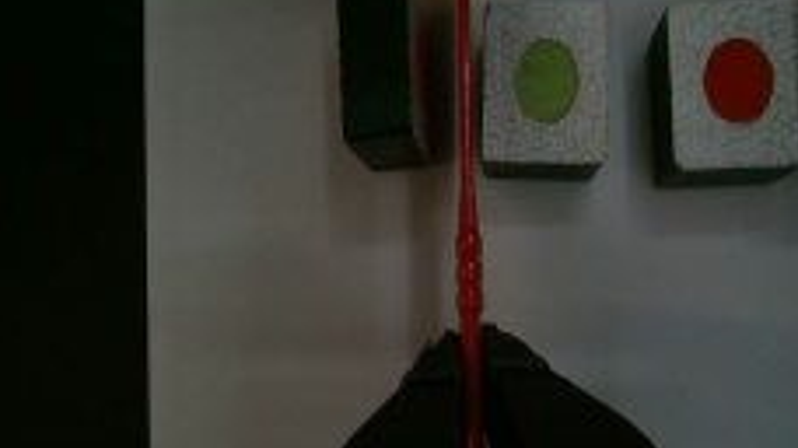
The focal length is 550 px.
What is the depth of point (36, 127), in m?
0.202
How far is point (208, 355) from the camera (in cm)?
19.1
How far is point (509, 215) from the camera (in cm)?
17.7
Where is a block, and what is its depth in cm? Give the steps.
Location: (544, 110)
Edges: (484, 89), (603, 89)
Span in pixels = 603 - 484 = 119 px
Physical span ~ 3.2 cm
Depth = focal length * physical span / span in pixels = 550 * 3.2 / 119 = 14.8 cm
